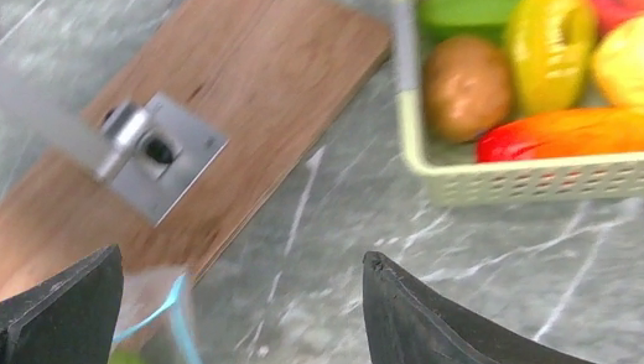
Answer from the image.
How far is the basket at (567, 180) from the food at (555, 43)? In centimetres, please. A rough figure will do. Leave out the unit.
10
does point (176, 95) sit further than 73 centimetres away from the lens
no
How far is the food at (555, 43) from me, looking through this camera? In centimetres, please. A rough figure will do. Leave out the unit.
40
